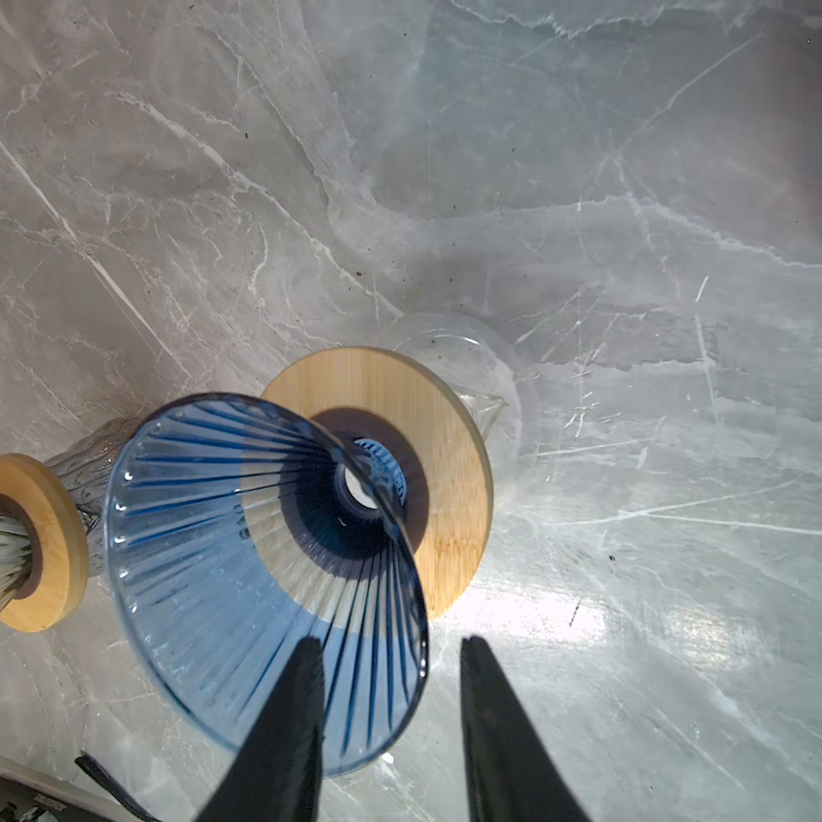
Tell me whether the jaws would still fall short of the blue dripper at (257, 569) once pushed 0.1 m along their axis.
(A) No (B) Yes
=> A
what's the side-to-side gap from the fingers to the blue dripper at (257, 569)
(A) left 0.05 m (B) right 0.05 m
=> A
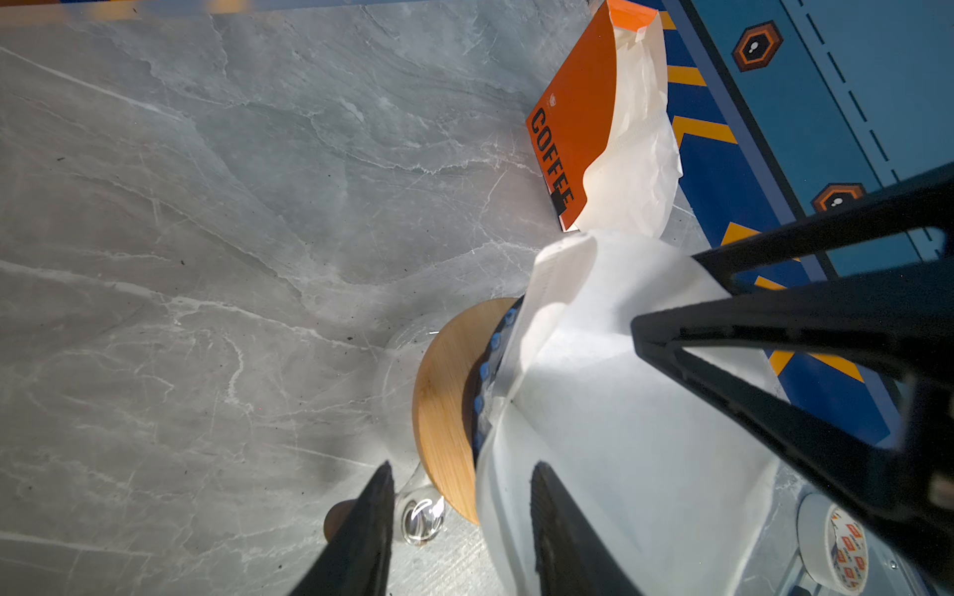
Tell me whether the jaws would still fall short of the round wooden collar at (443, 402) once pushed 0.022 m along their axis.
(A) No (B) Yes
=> B
